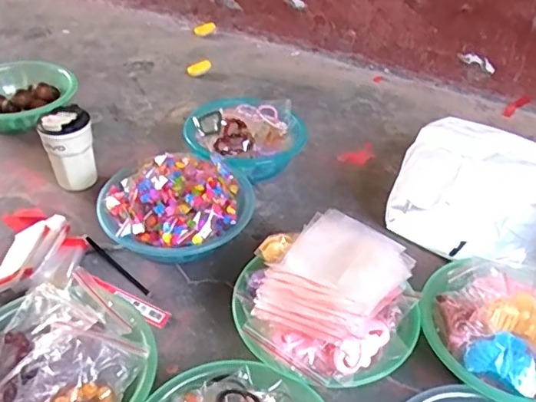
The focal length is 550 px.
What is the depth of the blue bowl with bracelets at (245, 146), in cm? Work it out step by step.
Endpoints: (183, 139), (307, 139)
True size ≈ 23.6 cm
Size in pixels = 307 - 183 = 124 px
Distance from the camera = focal length * true size / size in pixels = 550 * 23.6 / 124 = 104.7 cm
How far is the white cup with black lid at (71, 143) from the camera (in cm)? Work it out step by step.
Endpoints: (55, 108), (87, 188)
True size ≈ 15.0 cm
Size in pixels = sqrt((87 - 55)^2 + (188 - 108)^2) = 86 px
Distance from the camera = focal length * true size / size in pixels = 550 * 15.0 / 86 = 95.9 cm
